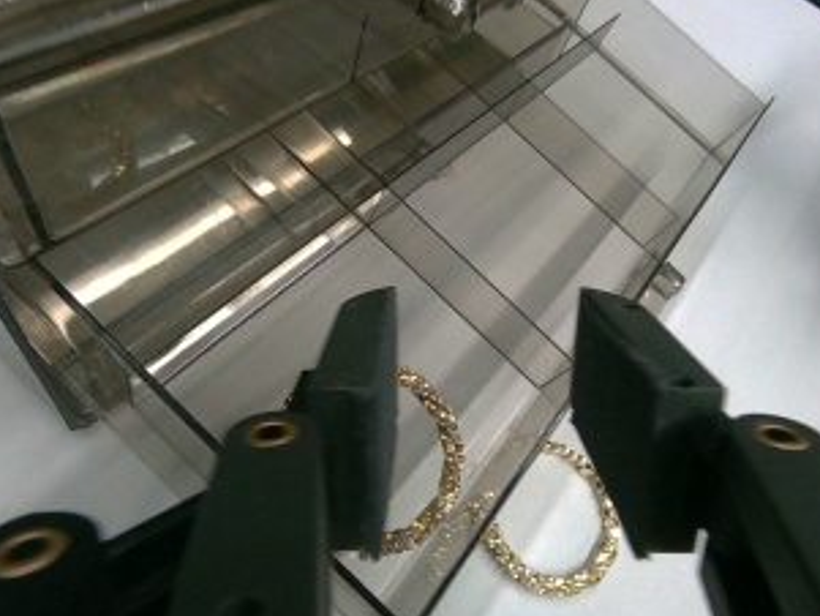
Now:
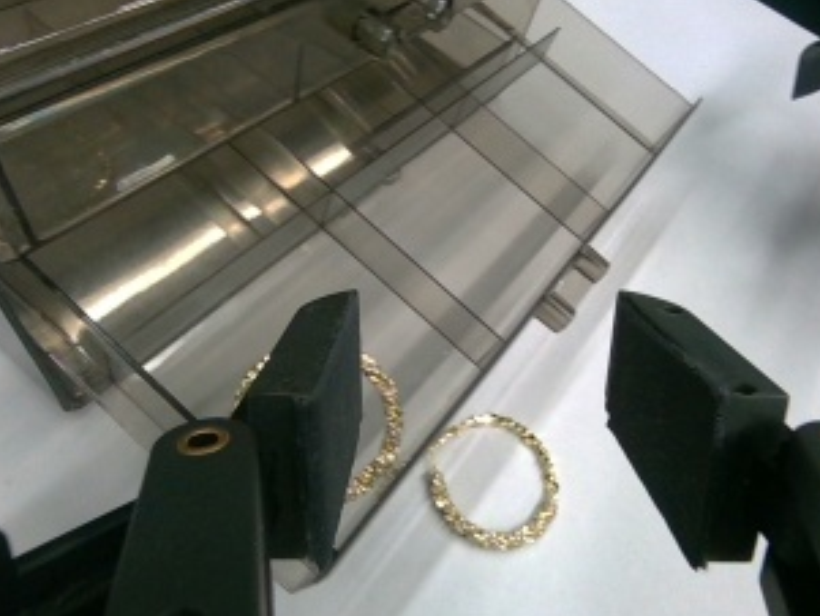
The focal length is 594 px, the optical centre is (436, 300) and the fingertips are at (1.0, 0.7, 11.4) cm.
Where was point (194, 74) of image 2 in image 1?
[231, 45]
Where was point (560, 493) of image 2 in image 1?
[619, 530]
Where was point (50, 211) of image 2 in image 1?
[63, 202]
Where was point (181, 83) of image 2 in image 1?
[213, 54]
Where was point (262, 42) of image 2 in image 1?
[318, 9]
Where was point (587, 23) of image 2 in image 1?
[652, 9]
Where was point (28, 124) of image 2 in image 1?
[43, 95]
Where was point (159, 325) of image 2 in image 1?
[179, 334]
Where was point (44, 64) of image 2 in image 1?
[66, 18]
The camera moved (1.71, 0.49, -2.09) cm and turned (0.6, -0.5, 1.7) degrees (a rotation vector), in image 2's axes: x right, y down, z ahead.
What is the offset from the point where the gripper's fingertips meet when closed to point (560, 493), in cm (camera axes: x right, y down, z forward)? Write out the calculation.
In image 1: (619, 530)
Lens distortion: small
With the camera's turn undone = (619, 530) rotated by (-0.6, 0.5, -1.7) degrees = (632, 532)
Shift in x = 632 − 560 = 72 px
Pixels from centre = 632 − 436 = 196 px
Depth = (focal length × move right − pixels from centre × move ahead) ÷ shift = (594 × 1.71 − 196 × (-2.09)) ÷ 72 = (1015.74 − (-409.64)) ÷ 72 = 1425.38 ÷ 72 = 19.8 cm
Right of the camera = (x − centre x) × depth ÷ focal length = (560 − 436) × 19.8 ÷ 594 = 4.1 cm
Down from the camera = (y − centre y) × depth ÷ focal length = (493 − 300) × 19.8 ÷ 594 = 6.4 cm
From the fingertips = (right, down, depth) − fingertips = (4.1, 6.4, 19.8) − (1.0, 0.7, 11.4) = (3.1, 5.7, 8.4) cm
If I closed now, would that point be between the fingertips? no
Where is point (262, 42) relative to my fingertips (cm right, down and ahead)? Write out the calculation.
In image 1: (318, 9)
Lens distortion: small
With the camera's turn undone = (318, 9) rotated by (-0.6, 0.5, -1.7) degrees = (316, 21)
Shift in x = 316 − 262 = 54 px
Pixels from centre = 316 − 436 = -120 px
Depth = (focal length × move right − pixels from centre × move ahead) ÷ shift = (594 × 1.71 − (-120) × (-2.09)) ÷ 54 = (1015.74 − 250.8) ÷ 54 = 764.94 ÷ 54 = 14.2 cm
Right of the camera = (x − centre x) × depth ÷ focal length = (262 − 436) × 14.2 ÷ 594 = -4.2 cm
Down from the camera = (y − centre y) × depth ÷ focal length = (42 − 300) × 14.2 ÷ 594 = -6.2 cm
From the fingertips = (right, down, depth) − fingertips = (-4.2, -6.2, 14.2) − (1.0, 0.7, 11.4) = (-5.2, -6.9, 2.8) cm
If I closed now, would that point be between the fingertips? no
